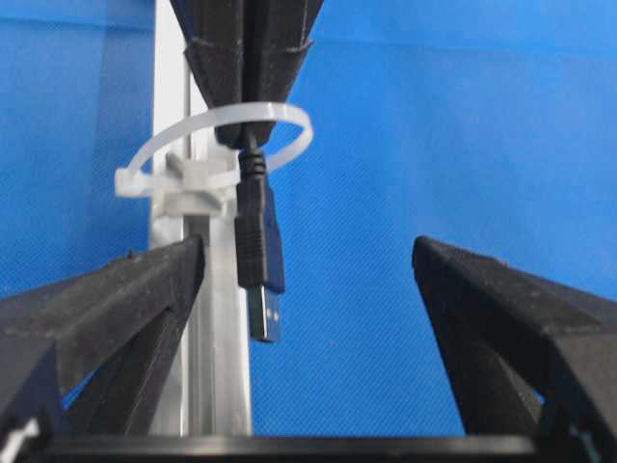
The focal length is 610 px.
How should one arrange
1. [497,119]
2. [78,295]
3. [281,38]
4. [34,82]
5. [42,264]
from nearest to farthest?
[78,295]
[281,38]
[42,264]
[34,82]
[497,119]

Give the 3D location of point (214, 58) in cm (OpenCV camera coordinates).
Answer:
(-1.9, -3.9, 14.1)

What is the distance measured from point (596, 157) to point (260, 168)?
18.0 centimetres

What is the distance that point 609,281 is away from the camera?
23.6cm

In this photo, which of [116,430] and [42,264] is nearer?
[116,430]

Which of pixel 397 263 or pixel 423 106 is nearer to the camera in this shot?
pixel 397 263

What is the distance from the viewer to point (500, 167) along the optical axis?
25.5 centimetres

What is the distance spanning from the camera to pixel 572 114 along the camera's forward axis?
27.6cm

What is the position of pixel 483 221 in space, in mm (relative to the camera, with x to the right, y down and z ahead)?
(73, -3, 241)

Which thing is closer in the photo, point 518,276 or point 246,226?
point 518,276

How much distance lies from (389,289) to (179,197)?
3.28 inches

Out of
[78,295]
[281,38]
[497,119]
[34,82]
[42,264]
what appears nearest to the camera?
[78,295]

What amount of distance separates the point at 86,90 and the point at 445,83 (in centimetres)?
15.3

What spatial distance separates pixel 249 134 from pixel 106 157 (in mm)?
96

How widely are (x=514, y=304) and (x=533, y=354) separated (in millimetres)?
11

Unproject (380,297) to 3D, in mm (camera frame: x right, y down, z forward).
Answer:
(29, 25, 218)

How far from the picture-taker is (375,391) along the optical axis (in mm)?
201

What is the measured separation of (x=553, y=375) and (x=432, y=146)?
0.183 m

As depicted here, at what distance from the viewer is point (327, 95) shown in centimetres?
26.0

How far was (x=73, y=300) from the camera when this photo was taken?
0.307ft

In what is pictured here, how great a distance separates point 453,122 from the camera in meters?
0.263

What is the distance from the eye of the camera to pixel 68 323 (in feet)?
0.278

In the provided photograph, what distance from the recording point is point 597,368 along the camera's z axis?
0.249ft
